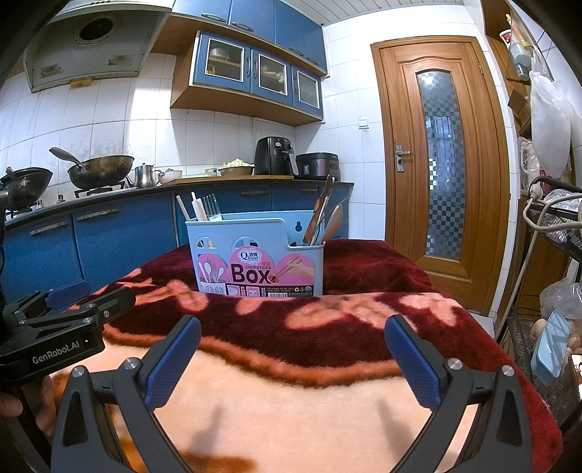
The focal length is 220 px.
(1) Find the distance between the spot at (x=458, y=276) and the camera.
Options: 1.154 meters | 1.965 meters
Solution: 1.154 meters
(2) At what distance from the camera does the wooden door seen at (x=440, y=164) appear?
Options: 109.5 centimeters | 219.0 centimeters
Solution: 109.5 centimeters
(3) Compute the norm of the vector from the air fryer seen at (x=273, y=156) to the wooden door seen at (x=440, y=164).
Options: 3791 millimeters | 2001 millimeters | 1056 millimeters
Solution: 1056 millimeters
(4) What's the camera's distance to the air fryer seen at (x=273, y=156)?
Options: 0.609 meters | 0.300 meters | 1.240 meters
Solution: 1.240 meters
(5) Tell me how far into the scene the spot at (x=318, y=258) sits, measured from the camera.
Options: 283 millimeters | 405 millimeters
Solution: 283 millimeters
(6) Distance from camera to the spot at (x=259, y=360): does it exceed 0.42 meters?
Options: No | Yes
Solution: No
